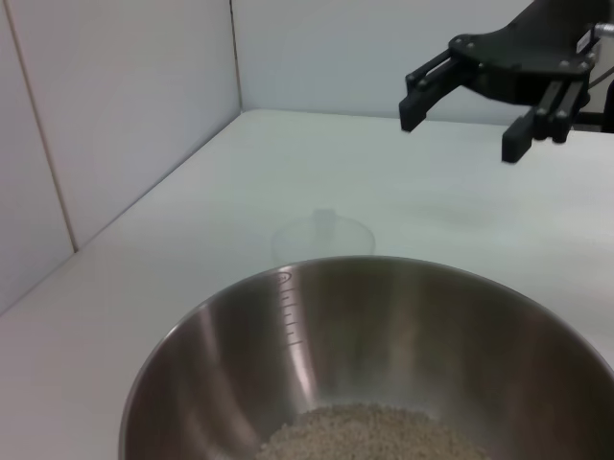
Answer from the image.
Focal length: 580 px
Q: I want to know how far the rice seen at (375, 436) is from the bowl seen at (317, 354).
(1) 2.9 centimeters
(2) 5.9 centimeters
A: 2
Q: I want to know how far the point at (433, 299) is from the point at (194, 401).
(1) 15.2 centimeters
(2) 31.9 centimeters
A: 1
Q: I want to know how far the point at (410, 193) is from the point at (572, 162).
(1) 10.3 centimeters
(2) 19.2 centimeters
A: 2
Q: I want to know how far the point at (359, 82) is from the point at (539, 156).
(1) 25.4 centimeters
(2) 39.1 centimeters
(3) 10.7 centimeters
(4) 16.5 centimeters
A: 1
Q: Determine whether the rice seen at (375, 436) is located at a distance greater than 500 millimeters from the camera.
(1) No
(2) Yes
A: 1
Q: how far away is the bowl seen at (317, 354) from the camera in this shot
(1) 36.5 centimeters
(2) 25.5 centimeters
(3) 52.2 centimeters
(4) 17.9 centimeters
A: 1
